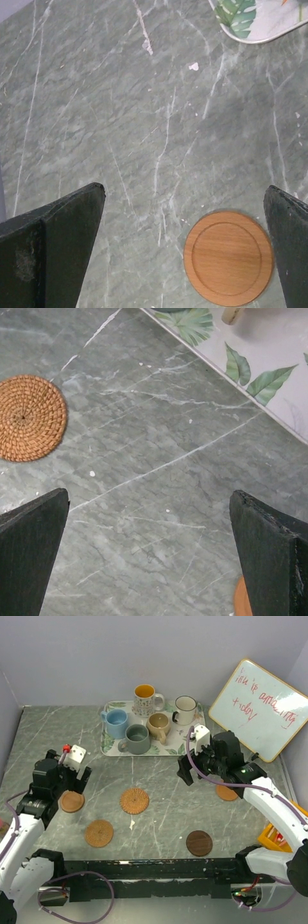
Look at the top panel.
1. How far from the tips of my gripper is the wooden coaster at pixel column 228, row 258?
154mm
